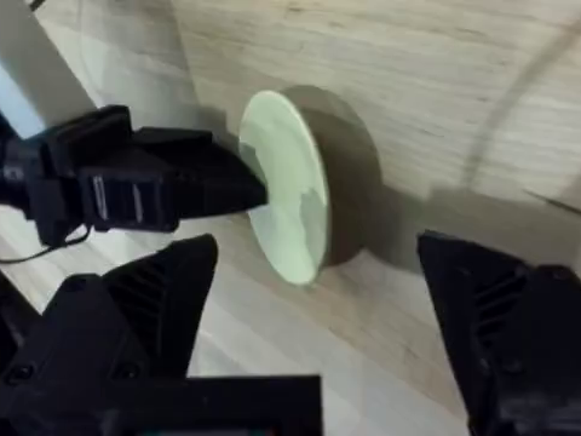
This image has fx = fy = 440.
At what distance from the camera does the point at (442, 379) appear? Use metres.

That's 0.249 metres.

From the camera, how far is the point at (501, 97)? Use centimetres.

The depth is 19.1 centimetres.

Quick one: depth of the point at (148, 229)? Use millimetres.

Estimated at 263 millimetres.

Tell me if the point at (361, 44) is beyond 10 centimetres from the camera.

Yes.

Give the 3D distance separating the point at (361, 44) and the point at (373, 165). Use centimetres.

They're about 6.4 centimetres apart.

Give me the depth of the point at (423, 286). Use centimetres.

The depth is 24.2 centimetres.

